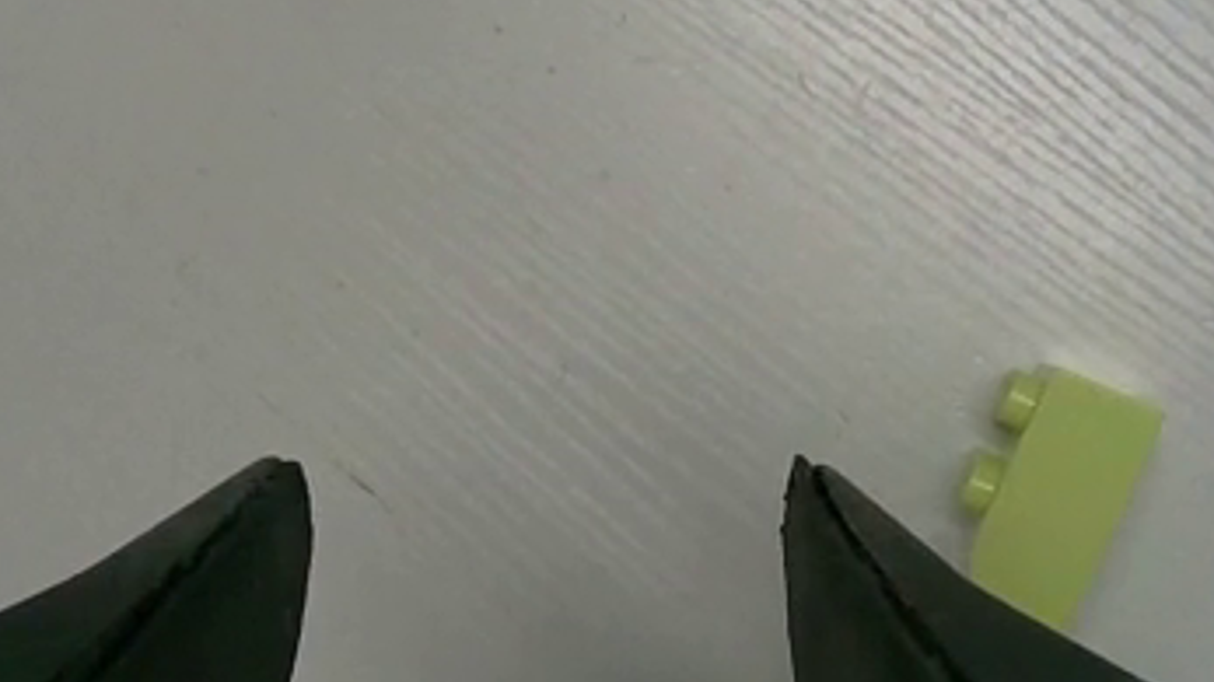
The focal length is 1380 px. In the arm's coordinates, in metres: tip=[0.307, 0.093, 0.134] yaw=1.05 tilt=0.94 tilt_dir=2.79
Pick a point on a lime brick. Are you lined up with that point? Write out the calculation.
Lime brick: pixel (1058, 491)
Where the gripper would land if lowered vertically: (710, 447)
Gap right in the image ≈ 0.062 m
Gap up in the image ≈ -0.005 m
Image right, in the arm's axes = (cos(yaw), sin(yaw)) = (cos(1.05), sin(1.05)) = (0.498, 0.867)
Image up, in the arm's axes = (-sin(yaw), cos(yaw)) = (-0.867, 0.498)
Move = gap right * image right + gap up * image up = 0.062 * (0.498, 0.867) + (-0.005) * (-0.867, 0.498) = (0.035, 0.051) m
Goal = tip + move = (0.307, 0.093) + (0.035, 0.051) = (0.342, 0.144) m
Length of the move = sqrt(0.035^2 + 0.051^2) = 0.062 m
Lined up (within 0.02 m)? 0.062 >= 0.02, so no
